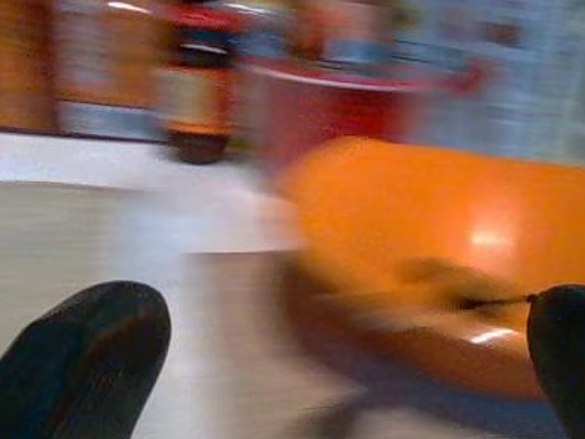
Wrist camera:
Which is the closer of the two, the surface at (x=139, y=370) or the surface at (x=140, y=234)?
The surface at (x=139, y=370), I think.
Point to the dark jar.
(x=195, y=102)
